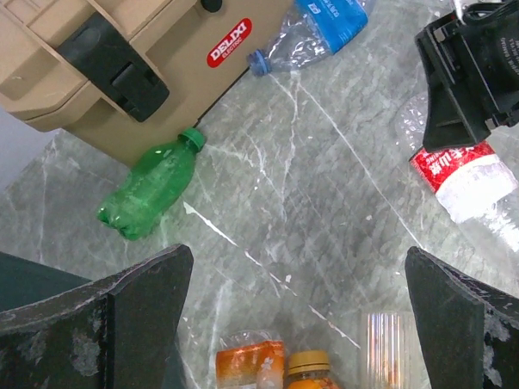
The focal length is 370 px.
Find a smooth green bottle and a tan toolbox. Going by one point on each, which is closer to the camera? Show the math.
Smooth green bottle: pixel (151, 185), depth ≈ 44.0 cm
Tan toolbox: pixel (52, 52), depth ≈ 31.4 cm
Depths: 31.4 < 44.0
Closer: tan toolbox
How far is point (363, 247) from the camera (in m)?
0.406
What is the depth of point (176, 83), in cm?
44.2
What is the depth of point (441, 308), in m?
0.107
